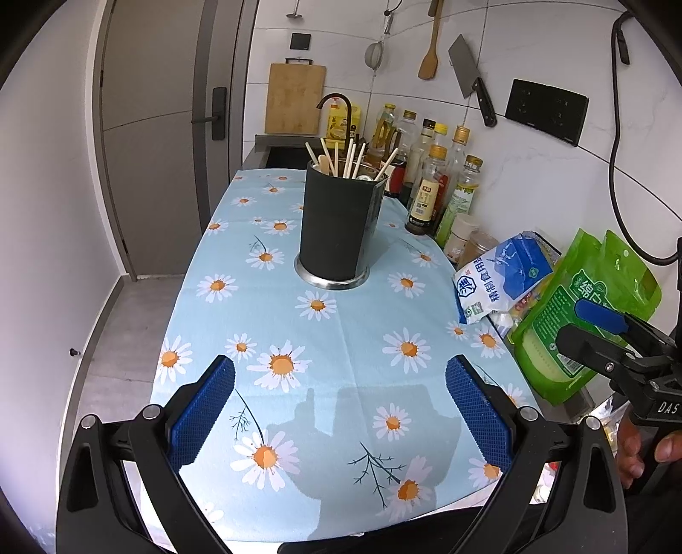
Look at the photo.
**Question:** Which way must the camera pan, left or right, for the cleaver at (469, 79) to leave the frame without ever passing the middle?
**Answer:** left

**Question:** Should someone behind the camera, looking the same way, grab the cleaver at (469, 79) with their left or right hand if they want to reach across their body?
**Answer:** left

